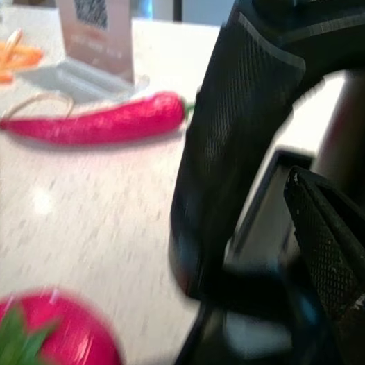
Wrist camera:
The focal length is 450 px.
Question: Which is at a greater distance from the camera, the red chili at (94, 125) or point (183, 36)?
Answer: point (183, 36)

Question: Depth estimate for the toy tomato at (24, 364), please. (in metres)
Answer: 0.16

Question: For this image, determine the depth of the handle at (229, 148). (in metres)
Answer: 0.14

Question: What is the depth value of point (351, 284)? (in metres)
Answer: 0.10

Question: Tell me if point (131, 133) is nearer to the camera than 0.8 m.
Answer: Yes.

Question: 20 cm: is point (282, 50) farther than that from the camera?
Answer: No.

